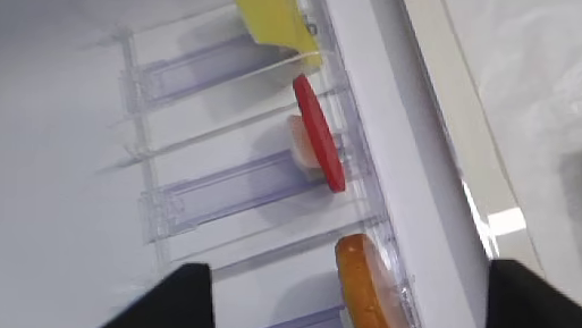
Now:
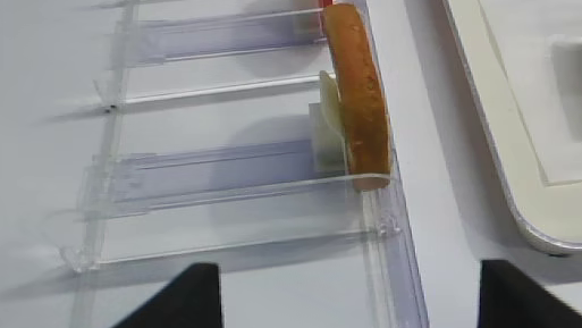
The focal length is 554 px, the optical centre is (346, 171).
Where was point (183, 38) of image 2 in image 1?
[205, 193]
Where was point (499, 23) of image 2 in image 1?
[504, 131]
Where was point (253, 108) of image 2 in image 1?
[287, 270]
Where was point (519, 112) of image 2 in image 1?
[532, 245]
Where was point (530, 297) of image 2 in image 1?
on the gripper
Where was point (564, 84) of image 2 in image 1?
[574, 205]
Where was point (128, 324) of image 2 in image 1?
on the gripper
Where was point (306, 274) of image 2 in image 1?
out of view
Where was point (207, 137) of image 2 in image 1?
[253, 310]
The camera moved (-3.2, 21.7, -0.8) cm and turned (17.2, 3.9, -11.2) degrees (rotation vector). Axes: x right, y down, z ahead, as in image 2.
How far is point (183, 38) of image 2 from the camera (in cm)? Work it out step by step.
Match in image 1: (205, 193)
Lens distortion: small
Without the rotation = (205, 193) rotated by (-17.2, -3.9, 11.2) degrees = (137, 333)
Disparity in y = 333 - 38 = 295 px
Pixels from centre = 333 - 171 = 162 px
Depth = (focal length × move down - pixels from centre × move ahead) / disparity = (554 × 21.7 - 162 × (-0.8)) / 295 = (12021.8 - (-129.6)) / 295 = 12151.4 / 295 = 41.2 cm
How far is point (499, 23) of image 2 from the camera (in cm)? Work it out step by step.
Match in image 1: (504, 131)
Lens distortion: small
Without the rotation = (504, 131) rotated by (-17.2, -3.9, 11.2) degrees = (457, 327)
Disparity in y = 327 - 23 = 304 px
Pixels from centre = 327 - 171 = 156 px
Depth = (focal length × move down - pixels from centre × move ahead) / disparity = (554 × 21.7 - 156 × (-0.8)) / 304 = (12021.8 - (-124.8)) / 304 = 12146.6 / 304 = 40.0 cm
